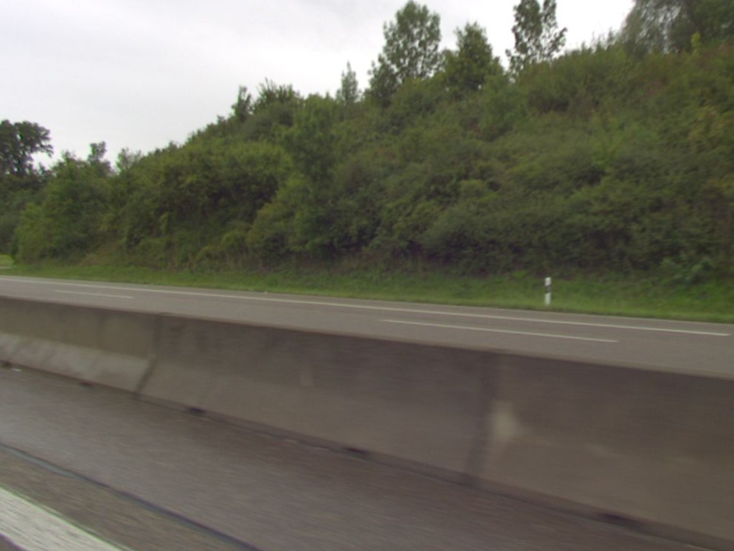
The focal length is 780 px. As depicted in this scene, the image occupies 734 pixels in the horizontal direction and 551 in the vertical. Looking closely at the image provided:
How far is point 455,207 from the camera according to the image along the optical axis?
33.0m

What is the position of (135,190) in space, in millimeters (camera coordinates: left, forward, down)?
(16902, 57471, -6081)

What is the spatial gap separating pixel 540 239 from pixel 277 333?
17.9m

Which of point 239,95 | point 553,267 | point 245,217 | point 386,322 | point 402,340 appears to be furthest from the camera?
point 239,95

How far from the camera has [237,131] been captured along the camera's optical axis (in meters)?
66.1

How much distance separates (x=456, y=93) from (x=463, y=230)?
70.6ft

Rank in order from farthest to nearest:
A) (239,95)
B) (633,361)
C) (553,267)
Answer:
(239,95) > (553,267) > (633,361)

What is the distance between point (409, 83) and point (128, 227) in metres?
22.2

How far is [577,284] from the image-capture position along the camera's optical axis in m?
28.0

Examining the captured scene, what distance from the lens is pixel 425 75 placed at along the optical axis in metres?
60.4

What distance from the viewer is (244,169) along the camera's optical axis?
153 feet

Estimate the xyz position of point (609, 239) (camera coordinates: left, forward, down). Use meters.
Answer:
(-8.99, 28.31, -1.30)

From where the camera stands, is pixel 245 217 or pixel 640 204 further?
pixel 245 217

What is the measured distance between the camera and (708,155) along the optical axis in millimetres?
28634

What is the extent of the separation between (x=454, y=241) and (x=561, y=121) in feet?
42.9

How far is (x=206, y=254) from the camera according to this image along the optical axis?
47093 mm

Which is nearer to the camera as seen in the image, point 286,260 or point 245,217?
point 286,260

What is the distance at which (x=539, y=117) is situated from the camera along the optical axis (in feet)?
141

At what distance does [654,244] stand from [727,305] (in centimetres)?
453

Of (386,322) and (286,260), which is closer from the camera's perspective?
(386,322)

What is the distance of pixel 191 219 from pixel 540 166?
27.1m

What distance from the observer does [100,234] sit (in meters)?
58.9

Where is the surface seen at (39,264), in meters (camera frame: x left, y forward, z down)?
(27.40, 66.67, -0.99)
